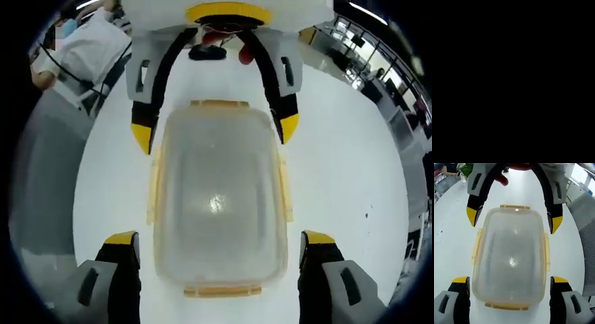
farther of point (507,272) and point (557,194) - point (507,272)
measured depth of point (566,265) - 165 mm
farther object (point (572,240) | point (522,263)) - point (572,240)
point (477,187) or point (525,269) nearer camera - point (477,187)
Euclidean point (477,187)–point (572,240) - 291 mm
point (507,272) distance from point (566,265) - 170 mm
